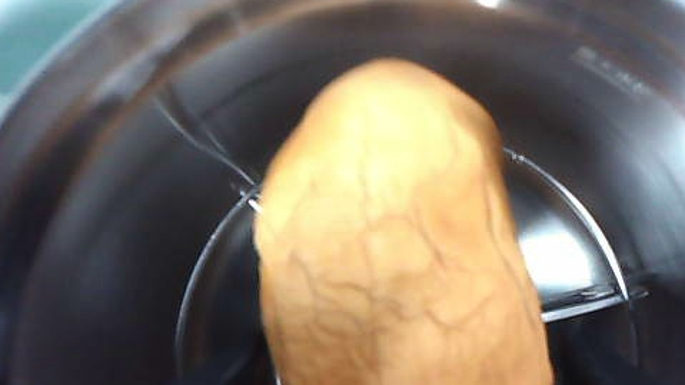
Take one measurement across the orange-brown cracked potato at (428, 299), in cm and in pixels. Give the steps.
True size ≈ 4.3 cm
Edges: (266, 338), (529, 275)
Size in pixels = sqrt((529 - 266)^2 + (338 - 275)^2) = 270 px
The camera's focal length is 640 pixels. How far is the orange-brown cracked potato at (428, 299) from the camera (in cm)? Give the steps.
Depth = focal length * true size / size in pixels = 640 * 4.3 / 270 = 10.2 cm
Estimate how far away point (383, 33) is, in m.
0.12
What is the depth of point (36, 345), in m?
0.12
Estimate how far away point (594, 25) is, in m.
0.11
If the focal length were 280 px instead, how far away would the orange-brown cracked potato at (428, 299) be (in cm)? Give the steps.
Depth = focal length * true size / size in pixels = 280 * 4.3 / 270 = 4.5 cm
